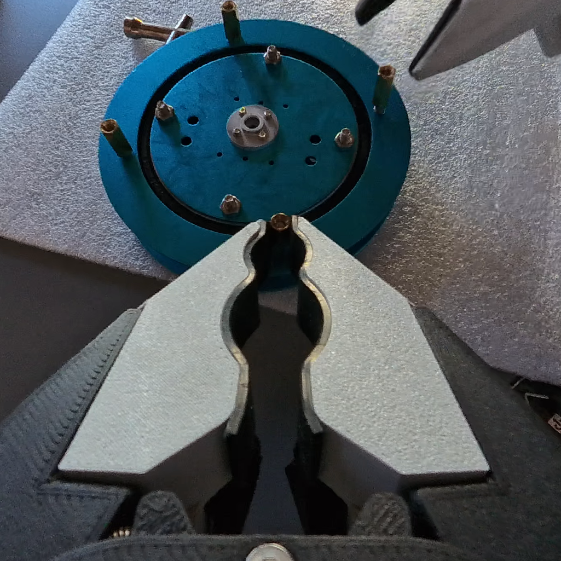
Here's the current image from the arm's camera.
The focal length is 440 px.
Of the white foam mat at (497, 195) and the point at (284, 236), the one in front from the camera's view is the point at (284, 236).
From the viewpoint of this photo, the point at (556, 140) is 188 mm away.
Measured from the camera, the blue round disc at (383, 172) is 163 mm away.
